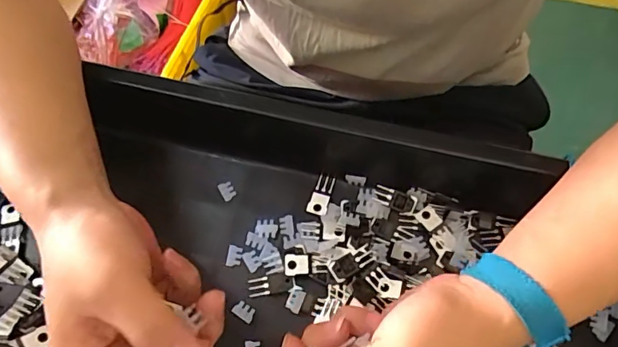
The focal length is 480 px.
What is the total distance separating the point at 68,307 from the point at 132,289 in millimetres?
35

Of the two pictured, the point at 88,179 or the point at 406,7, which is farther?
the point at 406,7

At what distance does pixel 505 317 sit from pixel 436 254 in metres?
0.12

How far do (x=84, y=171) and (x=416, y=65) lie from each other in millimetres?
297

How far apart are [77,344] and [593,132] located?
1454 mm

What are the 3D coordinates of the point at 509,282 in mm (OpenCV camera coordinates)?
(105, 58, 248)

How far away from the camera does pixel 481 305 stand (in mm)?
238

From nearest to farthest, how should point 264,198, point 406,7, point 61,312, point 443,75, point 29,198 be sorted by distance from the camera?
point 61,312 < point 29,198 < point 406,7 < point 264,198 < point 443,75

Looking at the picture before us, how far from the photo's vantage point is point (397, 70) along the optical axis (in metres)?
0.45

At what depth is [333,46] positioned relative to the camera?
0.42 m

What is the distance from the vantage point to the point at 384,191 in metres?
0.38

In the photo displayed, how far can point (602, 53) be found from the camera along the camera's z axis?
4.450ft

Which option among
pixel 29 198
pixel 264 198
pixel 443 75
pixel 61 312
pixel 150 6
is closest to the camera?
pixel 61 312

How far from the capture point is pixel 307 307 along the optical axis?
0.35 metres

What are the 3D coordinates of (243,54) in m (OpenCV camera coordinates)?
(-0.078, -0.141, 0.580)

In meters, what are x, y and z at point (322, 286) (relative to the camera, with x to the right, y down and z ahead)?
(0.010, 0.084, 0.352)

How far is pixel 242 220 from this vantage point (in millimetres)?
382

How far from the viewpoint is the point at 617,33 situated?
1.35 meters

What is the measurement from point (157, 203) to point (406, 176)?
0.21 m

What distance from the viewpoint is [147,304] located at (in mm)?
228

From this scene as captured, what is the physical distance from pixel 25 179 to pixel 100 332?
94 mm

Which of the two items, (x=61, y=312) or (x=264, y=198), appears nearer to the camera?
(x=61, y=312)

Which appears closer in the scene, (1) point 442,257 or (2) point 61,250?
(2) point 61,250
